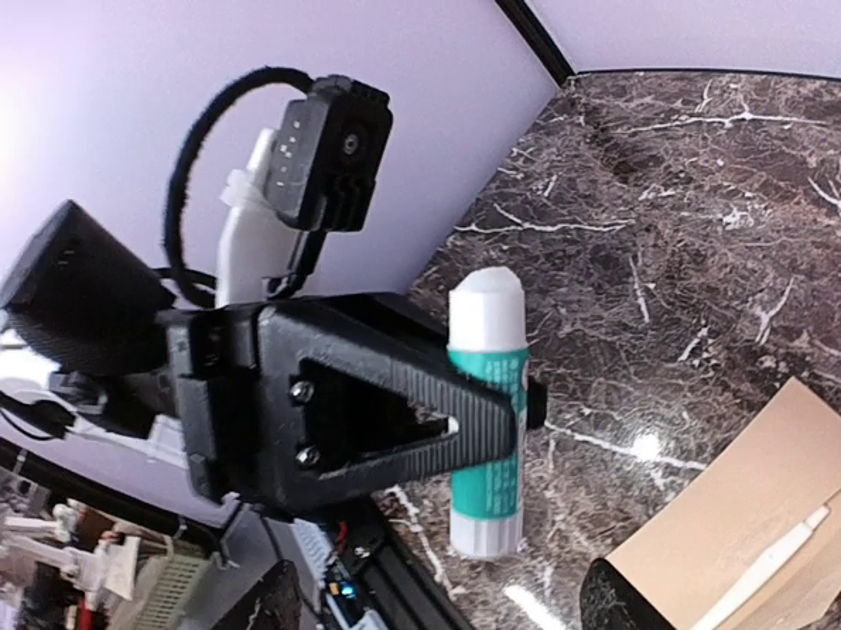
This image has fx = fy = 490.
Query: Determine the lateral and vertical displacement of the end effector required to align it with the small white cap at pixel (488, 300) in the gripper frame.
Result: right 1.2 cm and up 4.1 cm
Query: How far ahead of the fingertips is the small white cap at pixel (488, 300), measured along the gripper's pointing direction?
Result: 5.8 cm
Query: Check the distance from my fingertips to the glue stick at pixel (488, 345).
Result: 6.3 cm
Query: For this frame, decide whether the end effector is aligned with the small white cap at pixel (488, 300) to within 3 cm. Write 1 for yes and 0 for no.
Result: 0
